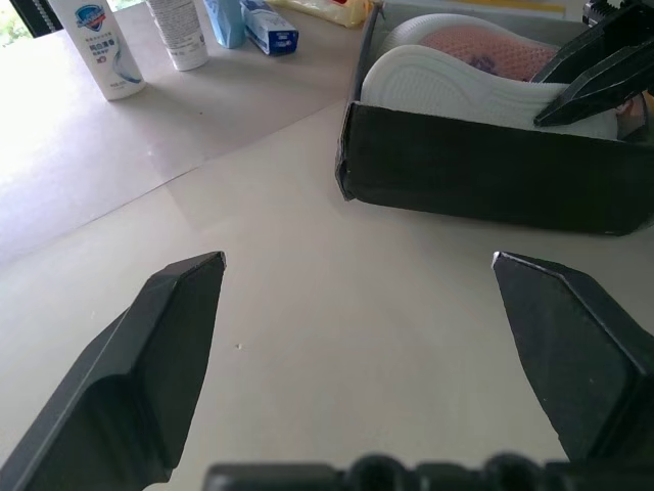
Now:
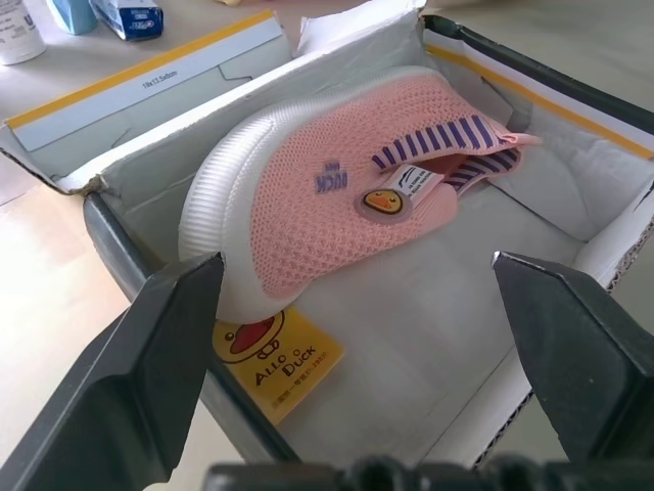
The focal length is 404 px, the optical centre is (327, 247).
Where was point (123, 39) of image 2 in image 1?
[266, 54]
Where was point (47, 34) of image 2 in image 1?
[210, 48]
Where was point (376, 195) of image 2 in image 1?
moved
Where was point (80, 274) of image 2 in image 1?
[245, 218]
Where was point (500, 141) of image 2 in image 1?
moved
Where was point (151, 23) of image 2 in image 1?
[289, 42]
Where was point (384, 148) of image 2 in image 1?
moved
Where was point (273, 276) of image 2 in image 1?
moved
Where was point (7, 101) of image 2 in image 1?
[186, 97]
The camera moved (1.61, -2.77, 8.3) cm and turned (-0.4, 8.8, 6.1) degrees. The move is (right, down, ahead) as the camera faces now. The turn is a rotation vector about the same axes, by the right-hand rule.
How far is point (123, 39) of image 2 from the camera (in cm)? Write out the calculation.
In image 1: (266, 54)
Lens distortion: small
Corrected for the turn = (266, 54) rotated by (0.4, -8.8, -6.1) degrees = (179, 54)
Shift in x = 179 − 123 = 56 px
Pixels from centre = 179 − 327 = -148 px
Depth = (focal length × move right − pixels from centre × move ahead) / shift = (404 × 1.61 − (-148) × 8.3) / 56 = (650.44 − (-1228.4)) / 56 = 1878.84 / 56 = 33.6 cm
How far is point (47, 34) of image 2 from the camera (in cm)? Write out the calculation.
In image 1: (210, 48)
Lens distortion: too large to triangulate
Depth ≈ 33.9 cm
